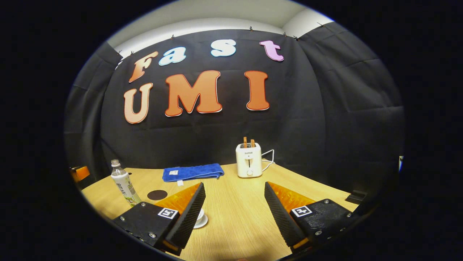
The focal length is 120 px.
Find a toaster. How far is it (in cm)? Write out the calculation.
Pixel: (248, 159)
Edges: (236, 160), (261, 159)
Span in the image = √((261 - 236)² + (160 - 159)²) = 25 px
Actual span ≈ 12.1 cm
Distance = focal length · actual span / span in the image = 120 · 12.1 / 25 = 58.1 cm
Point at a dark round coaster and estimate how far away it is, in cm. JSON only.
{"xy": [157, 194], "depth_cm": 34.6}
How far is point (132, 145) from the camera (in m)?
0.64
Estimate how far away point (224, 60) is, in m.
0.70
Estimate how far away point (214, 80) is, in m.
0.71
